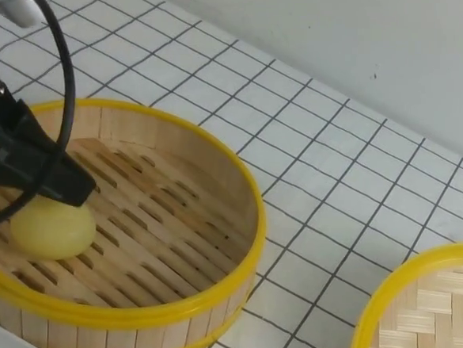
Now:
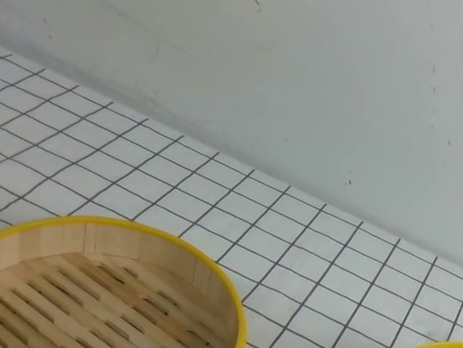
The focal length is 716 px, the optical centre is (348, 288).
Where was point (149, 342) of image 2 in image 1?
[167, 232]
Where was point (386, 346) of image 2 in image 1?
[407, 246]
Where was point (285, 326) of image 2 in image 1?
[305, 223]
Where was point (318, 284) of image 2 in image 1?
[339, 181]
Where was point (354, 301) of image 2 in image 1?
[376, 200]
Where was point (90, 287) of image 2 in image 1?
[107, 174]
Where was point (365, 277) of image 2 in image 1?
[387, 177]
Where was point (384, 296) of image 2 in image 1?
[406, 197]
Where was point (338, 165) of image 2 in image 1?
[363, 56]
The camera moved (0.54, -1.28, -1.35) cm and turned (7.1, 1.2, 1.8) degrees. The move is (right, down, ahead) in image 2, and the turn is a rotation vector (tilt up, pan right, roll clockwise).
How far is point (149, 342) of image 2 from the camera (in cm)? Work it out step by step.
In image 1: (167, 232)
Lens distortion: small
Without the rotation = (167, 232) rotated by (-7.1, -1.2, -1.8) degrees = (151, 327)
Disparity in y = 327 - 342 = -15 px
Pixels from centre = 327 - 288 = 39 px
Depth = (focal length * move down - pixels from centre * move ahead) / disparity = (716 * (-1.28) - 39 * (-1.35)) / (-15) = (-916.48 - (-52.65)) / (-15) = -863.83 / (-15) = 57.6 cm
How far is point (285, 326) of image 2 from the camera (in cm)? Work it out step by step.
In image 1: (305, 223)
Lens distortion: small
Without the rotation = (305, 223) rotated by (-7.1, -1.2, -1.8) degrees = (289, 313)
Disparity in y = 313 - 326 = -13 px
Pixels from centre = 313 - 288 = 25 px
Depth = (focal length * move down - pixels from centre * move ahead) / disparity = (716 * (-1.28) - 25 * (-1.35)) / (-13) = (-916.48 - (-33.75)) / (-13) = -882.73 / (-13) = 67.9 cm
